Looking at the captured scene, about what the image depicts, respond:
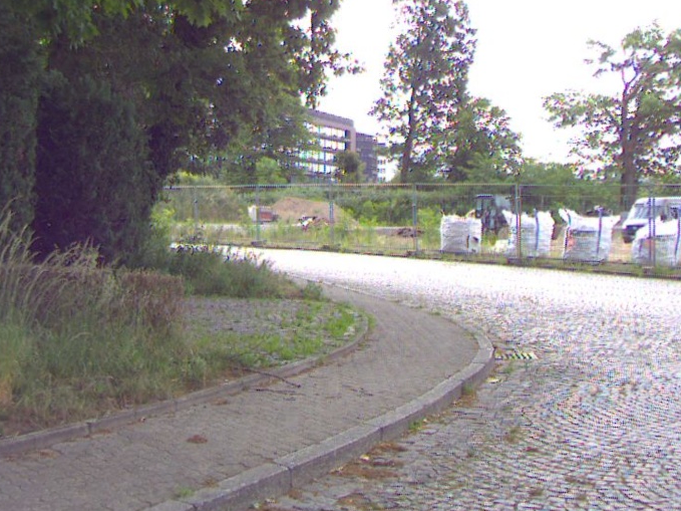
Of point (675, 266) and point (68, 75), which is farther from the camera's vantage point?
point (675, 266)

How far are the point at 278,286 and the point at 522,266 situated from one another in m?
8.32

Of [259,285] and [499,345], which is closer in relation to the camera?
[499,345]

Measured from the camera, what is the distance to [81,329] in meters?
7.31

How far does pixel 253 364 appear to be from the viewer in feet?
27.2

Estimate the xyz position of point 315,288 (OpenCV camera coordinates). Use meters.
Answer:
(-0.44, 0.48, 15.40)

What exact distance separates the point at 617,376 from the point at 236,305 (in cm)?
477

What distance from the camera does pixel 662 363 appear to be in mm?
10082

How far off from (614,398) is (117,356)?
12.8 ft

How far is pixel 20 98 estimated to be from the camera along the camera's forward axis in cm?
1142

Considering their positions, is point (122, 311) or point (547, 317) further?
point (547, 317)

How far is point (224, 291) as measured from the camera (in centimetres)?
1392

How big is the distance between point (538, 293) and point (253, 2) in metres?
9.28

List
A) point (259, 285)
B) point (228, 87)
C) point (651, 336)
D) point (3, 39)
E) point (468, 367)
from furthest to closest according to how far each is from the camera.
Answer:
point (228, 87)
point (259, 285)
point (651, 336)
point (3, 39)
point (468, 367)

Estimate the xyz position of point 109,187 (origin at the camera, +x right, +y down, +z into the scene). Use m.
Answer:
(-3.39, -0.96, 14.17)

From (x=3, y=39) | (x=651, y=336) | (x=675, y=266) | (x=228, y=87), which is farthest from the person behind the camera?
(x=675, y=266)

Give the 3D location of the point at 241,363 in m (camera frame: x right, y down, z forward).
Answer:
(-0.84, 0.86, 8.20)

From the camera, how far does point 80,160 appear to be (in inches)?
545

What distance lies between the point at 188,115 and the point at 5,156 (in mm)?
11992

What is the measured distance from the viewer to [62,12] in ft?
30.2

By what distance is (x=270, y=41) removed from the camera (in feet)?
73.1

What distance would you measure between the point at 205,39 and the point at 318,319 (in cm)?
810

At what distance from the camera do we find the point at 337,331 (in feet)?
34.4
